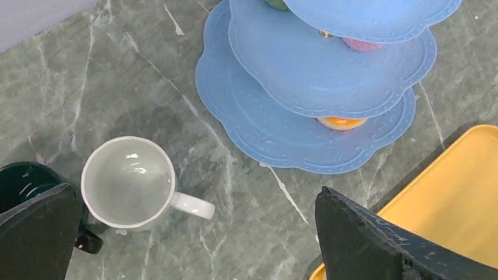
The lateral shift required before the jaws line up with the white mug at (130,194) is 3.3 inches left.
